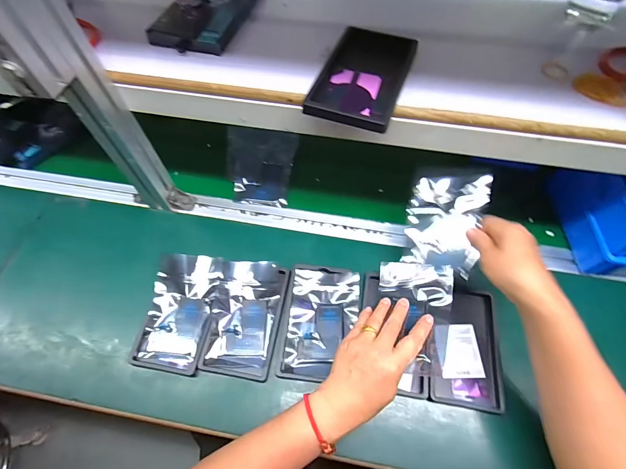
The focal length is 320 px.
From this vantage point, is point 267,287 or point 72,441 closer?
point 267,287

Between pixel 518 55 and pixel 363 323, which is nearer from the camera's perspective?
pixel 363 323

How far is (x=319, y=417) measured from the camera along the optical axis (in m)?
0.343

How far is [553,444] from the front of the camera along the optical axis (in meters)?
0.339

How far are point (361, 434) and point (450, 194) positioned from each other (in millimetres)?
328

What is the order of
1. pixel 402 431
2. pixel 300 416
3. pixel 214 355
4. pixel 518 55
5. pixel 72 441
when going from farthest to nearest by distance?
pixel 72 441
pixel 518 55
pixel 214 355
pixel 402 431
pixel 300 416

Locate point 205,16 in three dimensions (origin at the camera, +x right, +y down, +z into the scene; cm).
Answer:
(-13.8, -28.0, 41.4)

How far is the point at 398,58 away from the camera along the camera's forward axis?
1.281ft

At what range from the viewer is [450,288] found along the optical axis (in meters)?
0.415

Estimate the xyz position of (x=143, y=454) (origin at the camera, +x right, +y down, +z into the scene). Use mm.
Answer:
(-593, 774, 1135)

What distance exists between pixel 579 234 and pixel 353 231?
1.146ft

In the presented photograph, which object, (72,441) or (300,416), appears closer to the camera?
(300,416)

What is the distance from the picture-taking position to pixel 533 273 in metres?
0.346

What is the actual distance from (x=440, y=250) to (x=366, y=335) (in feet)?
0.506

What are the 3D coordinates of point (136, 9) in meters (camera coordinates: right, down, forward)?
(-0.291, -0.371, 0.533)

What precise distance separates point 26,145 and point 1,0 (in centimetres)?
43.3

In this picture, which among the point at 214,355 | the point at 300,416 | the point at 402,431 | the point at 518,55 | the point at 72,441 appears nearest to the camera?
the point at 300,416

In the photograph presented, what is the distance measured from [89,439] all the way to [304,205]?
44.35 inches

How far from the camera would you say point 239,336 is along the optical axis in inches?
17.67

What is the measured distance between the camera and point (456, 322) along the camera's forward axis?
0.468m

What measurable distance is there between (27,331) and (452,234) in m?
0.604

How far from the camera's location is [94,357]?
0.434 metres

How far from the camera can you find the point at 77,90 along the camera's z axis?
357 mm
